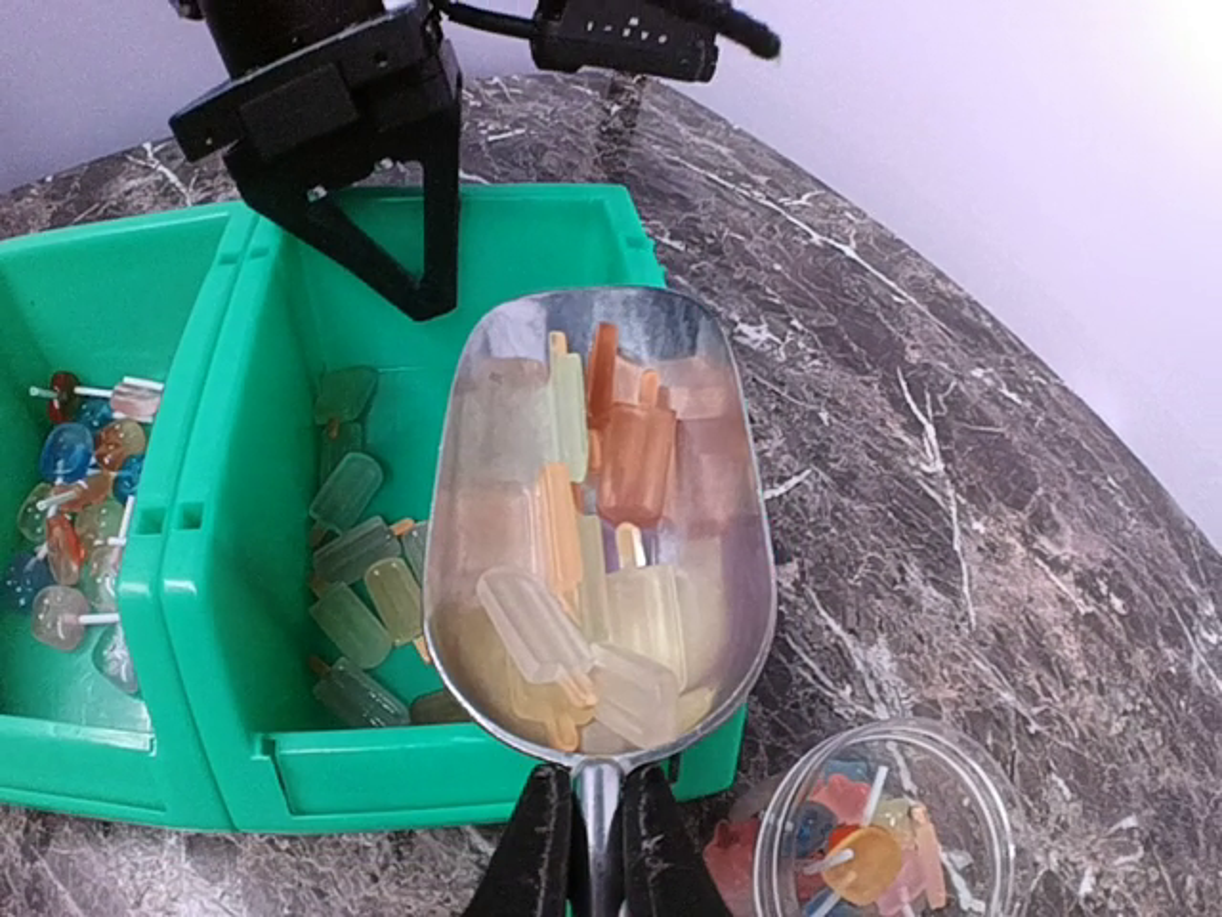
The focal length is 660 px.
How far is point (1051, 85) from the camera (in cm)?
35.5
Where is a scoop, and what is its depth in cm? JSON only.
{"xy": [669, 339], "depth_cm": 12.5}
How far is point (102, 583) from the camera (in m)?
0.175
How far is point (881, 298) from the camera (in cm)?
41.3
